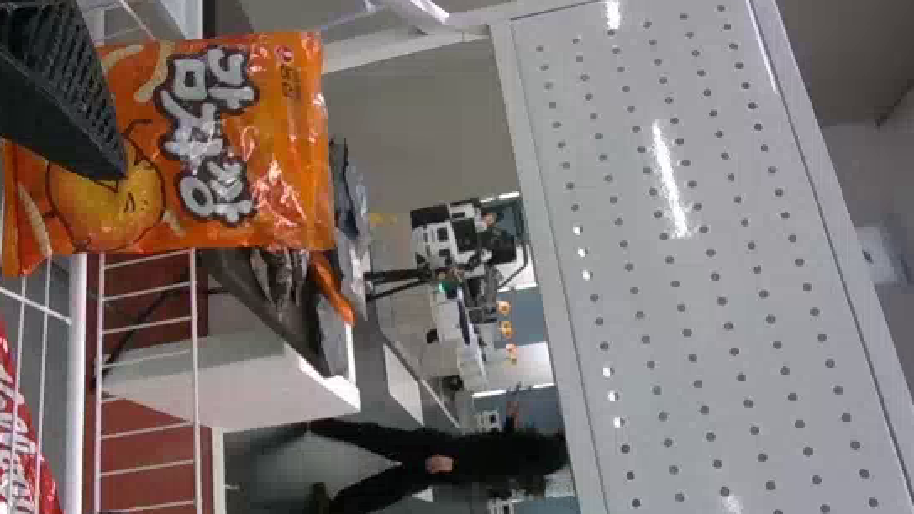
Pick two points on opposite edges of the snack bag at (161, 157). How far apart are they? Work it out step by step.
True size ~ 13.8 cm
Edge pixels: (152, 43), (169, 248)
Size in the image = sqrt((169 - 152)**2 + (248 - 43)**2) = 206 px
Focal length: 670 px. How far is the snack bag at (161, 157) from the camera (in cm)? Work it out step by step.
Distance from the camera = focal length * true size / size in the image = 670 * 13.8 / 206 = 44.9 cm
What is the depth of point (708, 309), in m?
0.407
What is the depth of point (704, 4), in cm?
46.2
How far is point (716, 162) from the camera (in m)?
0.430
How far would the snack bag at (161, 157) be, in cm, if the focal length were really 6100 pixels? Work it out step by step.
Distance from the camera = focal length * true size / size in the image = 6100 * 13.8 / 206 = 408.6 cm
